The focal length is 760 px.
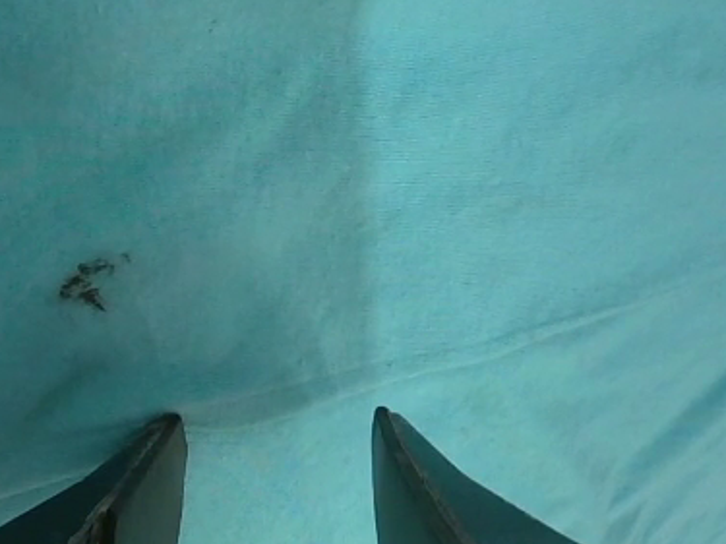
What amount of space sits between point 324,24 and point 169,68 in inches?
1.14

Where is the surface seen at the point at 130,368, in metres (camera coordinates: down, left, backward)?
(0.017, 0.042, -0.132)

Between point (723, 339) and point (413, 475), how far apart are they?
0.17m

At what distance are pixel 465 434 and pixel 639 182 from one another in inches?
2.98

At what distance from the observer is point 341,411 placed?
167 mm

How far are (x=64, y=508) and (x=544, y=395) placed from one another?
14.3cm

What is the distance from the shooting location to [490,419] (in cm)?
19.7

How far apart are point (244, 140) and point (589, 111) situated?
87 mm

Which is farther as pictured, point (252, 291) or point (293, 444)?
point (293, 444)

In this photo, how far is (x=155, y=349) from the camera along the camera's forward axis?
0.436ft

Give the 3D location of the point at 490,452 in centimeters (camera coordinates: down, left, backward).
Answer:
(4.8, -3.3, -20.1)

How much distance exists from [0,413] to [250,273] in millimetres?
50

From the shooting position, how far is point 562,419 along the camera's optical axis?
213mm

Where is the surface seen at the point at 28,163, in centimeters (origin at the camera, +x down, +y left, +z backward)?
(-1.7, 5.1, -11.2)

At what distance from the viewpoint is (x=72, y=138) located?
114 mm

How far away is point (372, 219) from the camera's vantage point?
153mm

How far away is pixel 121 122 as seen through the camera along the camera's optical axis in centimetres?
11.8

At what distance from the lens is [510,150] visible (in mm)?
170

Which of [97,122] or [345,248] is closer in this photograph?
[97,122]

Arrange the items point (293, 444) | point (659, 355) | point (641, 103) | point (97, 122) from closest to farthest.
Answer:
point (97, 122) → point (293, 444) → point (641, 103) → point (659, 355)

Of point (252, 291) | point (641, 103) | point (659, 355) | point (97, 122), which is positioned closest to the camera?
point (97, 122)

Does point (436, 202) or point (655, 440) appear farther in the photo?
point (655, 440)

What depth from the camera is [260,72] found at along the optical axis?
0.420 feet
